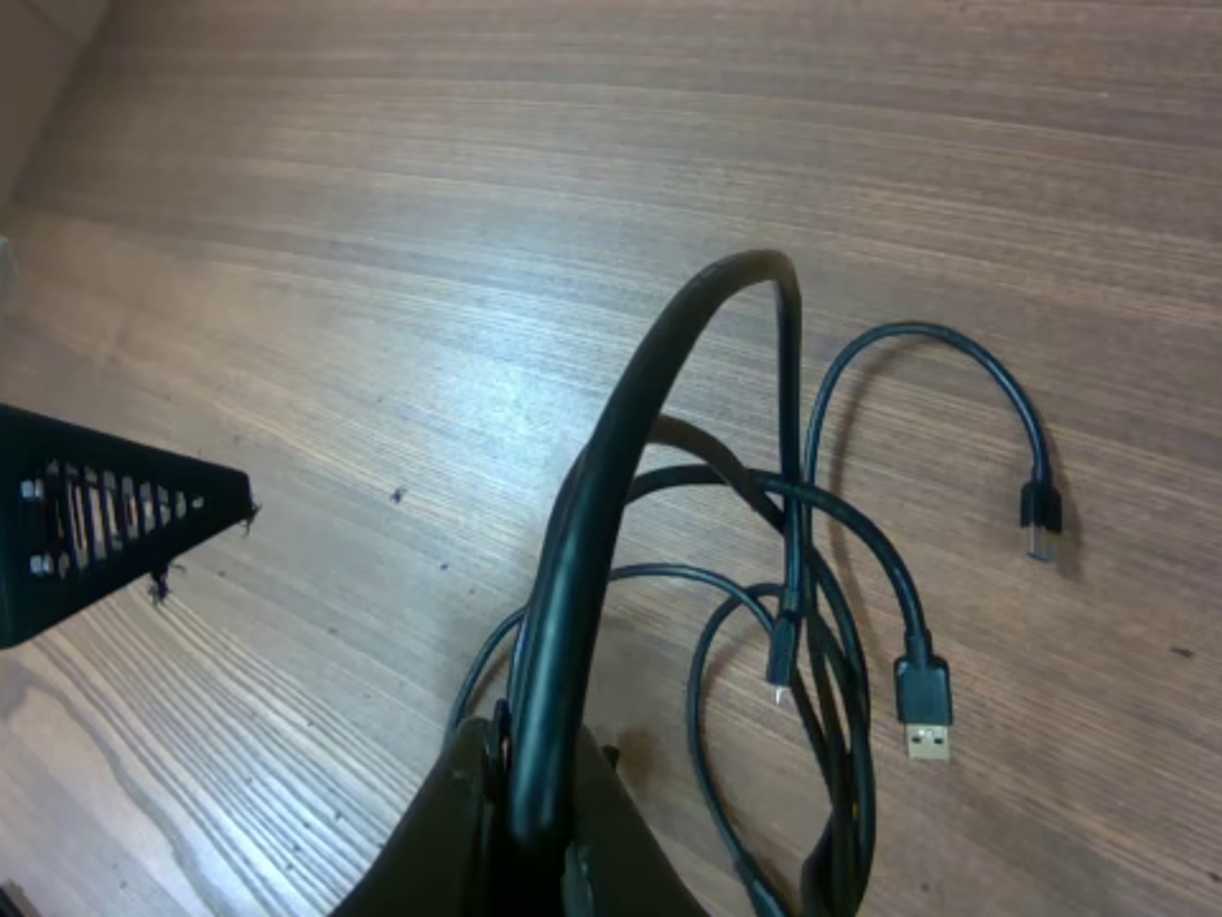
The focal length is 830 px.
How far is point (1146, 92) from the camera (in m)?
0.360
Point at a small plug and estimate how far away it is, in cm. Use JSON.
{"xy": [1042, 500], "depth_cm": 33.0}
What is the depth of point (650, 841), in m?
0.066
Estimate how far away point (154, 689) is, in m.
0.539
